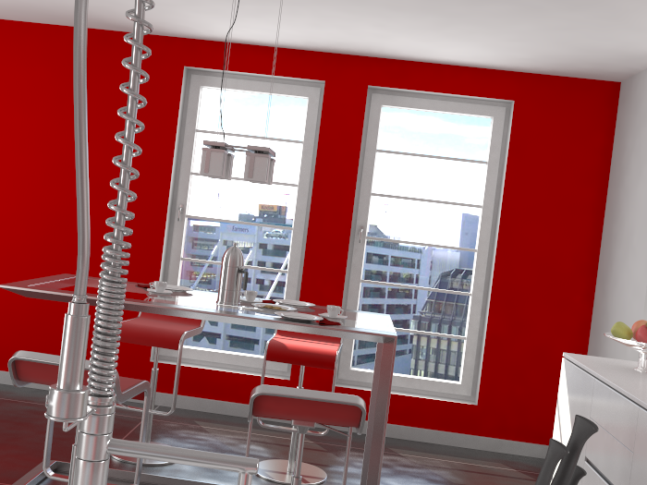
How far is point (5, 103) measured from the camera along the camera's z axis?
578 centimetres

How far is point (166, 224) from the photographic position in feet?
19.0

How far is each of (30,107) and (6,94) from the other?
201mm

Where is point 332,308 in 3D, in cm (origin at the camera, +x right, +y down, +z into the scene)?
(4, 29, 368)

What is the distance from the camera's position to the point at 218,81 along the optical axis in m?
5.82

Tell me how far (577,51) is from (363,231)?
6.08 ft

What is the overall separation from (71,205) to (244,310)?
268 cm

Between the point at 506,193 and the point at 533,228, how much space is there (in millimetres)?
304

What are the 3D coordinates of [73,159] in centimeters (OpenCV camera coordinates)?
(-178, -59, 577)

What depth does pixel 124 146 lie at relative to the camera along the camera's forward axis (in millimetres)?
983

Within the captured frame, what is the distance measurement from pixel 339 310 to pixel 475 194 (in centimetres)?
240

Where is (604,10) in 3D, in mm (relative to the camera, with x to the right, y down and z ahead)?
(1353, -1121, 3998)

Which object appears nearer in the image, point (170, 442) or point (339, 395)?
point (339, 395)

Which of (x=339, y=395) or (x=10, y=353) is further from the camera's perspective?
(x=10, y=353)

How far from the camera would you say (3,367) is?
5.82 metres

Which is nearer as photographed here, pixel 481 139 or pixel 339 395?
pixel 339 395

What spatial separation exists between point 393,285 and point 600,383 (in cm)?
218

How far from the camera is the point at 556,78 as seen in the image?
562 cm

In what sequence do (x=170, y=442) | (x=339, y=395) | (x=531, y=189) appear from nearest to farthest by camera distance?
(x=339, y=395)
(x=170, y=442)
(x=531, y=189)

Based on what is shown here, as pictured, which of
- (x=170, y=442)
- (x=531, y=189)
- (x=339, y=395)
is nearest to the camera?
(x=339, y=395)

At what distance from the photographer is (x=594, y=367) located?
13.3 ft

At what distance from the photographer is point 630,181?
5.17 meters

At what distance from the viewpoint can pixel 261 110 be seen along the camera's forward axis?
583cm
